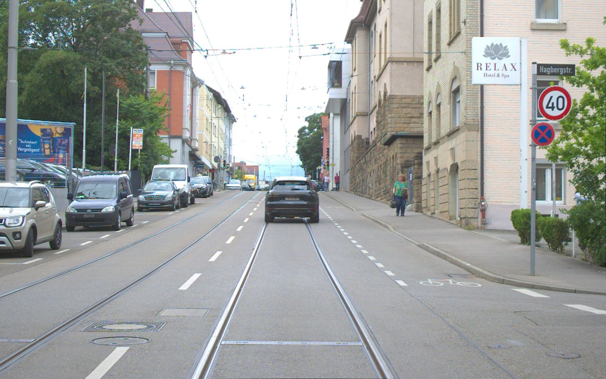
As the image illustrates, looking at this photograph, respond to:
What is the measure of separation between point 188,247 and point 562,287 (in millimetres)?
11150

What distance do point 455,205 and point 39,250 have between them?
19.6 m

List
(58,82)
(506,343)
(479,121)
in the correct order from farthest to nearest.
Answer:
(58,82) > (479,121) > (506,343)

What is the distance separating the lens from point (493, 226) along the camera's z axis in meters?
34.5

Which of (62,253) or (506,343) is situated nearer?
(506,343)

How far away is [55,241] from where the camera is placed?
2382 cm

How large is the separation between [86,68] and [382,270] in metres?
51.9

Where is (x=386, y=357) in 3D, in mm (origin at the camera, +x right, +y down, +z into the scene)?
(748, 1489, 9417)

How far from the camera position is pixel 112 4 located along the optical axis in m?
71.3

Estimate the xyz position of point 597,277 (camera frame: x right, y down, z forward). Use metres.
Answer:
(5.04, 1.55, 18.43)

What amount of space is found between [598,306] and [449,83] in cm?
2687

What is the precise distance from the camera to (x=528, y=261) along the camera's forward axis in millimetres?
21540

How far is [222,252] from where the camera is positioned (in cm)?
2383

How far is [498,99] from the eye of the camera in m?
34.8

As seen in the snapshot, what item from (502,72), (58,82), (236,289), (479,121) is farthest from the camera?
(58,82)

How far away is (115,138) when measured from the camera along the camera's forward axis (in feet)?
229

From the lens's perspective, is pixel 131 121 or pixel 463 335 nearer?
pixel 463 335

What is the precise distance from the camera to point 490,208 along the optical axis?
34.6 meters

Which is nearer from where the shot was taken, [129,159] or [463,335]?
[463,335]

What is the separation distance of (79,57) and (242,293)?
5531 centimetres

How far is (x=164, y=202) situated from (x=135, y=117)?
946 inches

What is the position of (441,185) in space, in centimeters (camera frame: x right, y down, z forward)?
(550, -2, 4240)

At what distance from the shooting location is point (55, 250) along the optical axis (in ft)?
79.1
